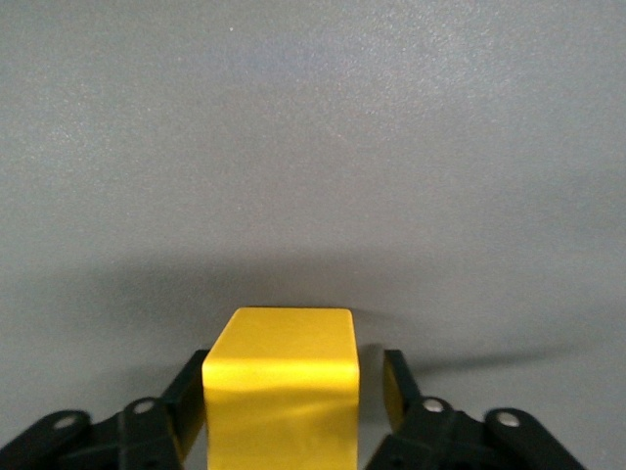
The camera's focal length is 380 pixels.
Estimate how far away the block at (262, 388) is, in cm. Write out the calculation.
Actual size: about 4.4 cm
Opposite edges: (203, 388), (358, 388)
Size in pixels = 358 - 203 = 155 px
Depth = focal length * actual size / size in pixels = 380 * 4.4 / 155 = 10.8 cm
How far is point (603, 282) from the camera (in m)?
0.16
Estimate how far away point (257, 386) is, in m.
0.11
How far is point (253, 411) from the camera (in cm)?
10.9
